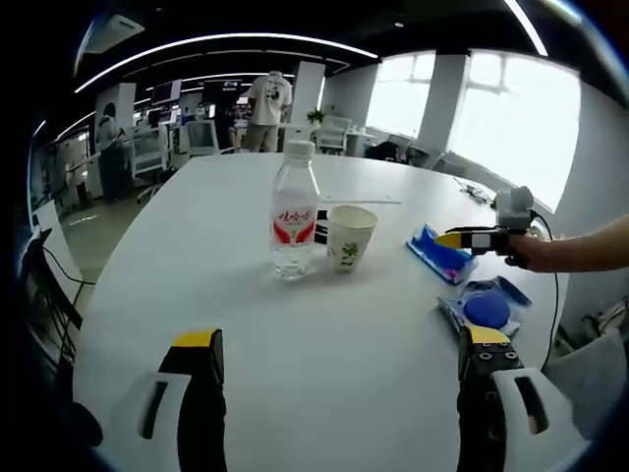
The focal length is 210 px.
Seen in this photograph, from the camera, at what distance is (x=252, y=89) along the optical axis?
184.5cm

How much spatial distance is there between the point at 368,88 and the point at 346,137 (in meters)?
1.897

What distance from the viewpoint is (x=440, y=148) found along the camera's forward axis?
2.455m

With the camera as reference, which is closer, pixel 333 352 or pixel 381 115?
pixel 333 352

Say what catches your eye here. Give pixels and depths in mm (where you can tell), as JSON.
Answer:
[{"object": "white table", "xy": [197, 295], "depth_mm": 217}, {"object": "blue packet", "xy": [439, 254], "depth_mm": 361}, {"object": "clear water bottle", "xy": [293, 221]}, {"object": "thin cable", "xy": [556, 298]}, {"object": "paper cup", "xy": [350, 236], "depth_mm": 267}]

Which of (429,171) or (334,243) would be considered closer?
(334,243)

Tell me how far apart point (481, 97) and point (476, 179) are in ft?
3.828

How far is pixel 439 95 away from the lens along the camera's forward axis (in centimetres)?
219.5

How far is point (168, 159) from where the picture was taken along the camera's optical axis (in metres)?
1.792

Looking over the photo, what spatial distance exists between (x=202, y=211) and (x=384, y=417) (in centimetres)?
47.0

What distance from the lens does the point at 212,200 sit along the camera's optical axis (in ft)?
1.414

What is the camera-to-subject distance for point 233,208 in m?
0.409

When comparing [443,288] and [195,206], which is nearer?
[443,288]

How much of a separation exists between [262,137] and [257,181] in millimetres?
2193

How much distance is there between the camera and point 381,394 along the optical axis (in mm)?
161

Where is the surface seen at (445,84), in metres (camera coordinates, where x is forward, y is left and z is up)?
(2.026, -1.597, 2.285)

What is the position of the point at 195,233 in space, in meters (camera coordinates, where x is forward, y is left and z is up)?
(0.318, 0.256, 0.016)

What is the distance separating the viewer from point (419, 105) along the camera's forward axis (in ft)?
8.839
